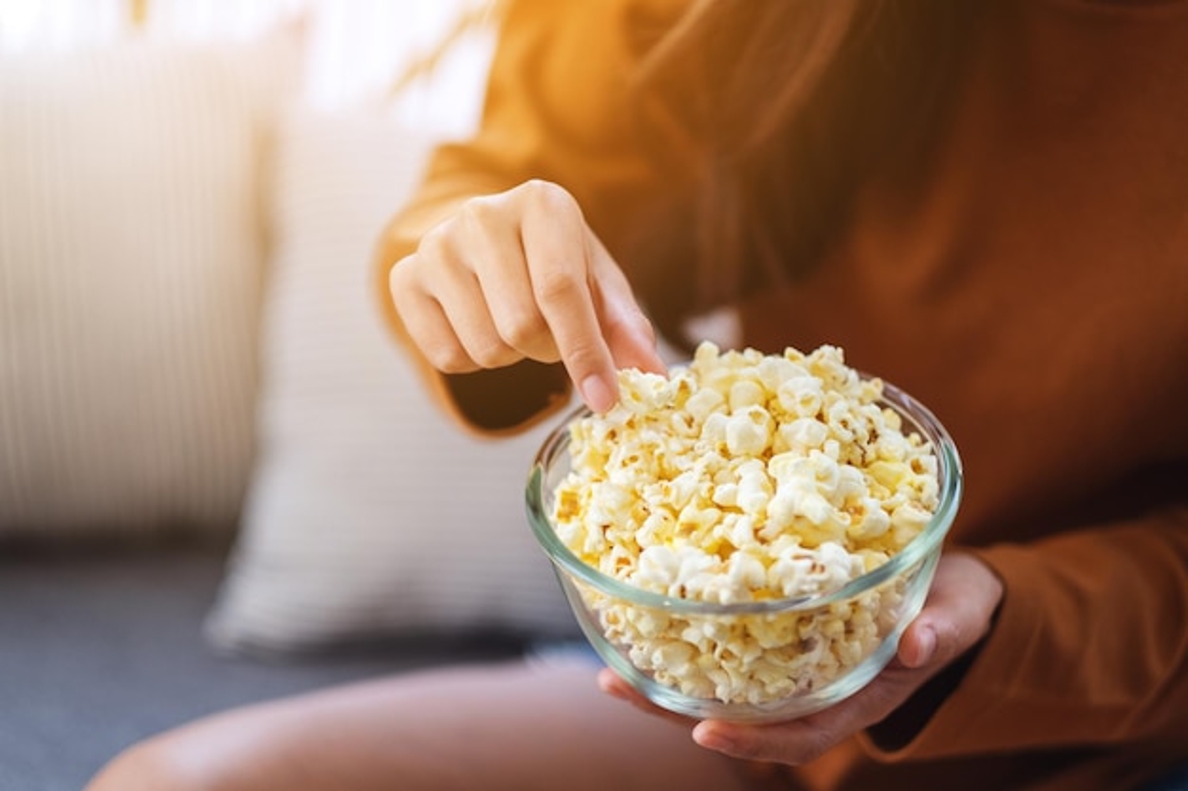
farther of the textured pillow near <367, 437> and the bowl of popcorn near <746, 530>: textured pillow
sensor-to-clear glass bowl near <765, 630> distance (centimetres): 78
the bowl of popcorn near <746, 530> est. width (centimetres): 17
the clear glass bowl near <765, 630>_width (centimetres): 14
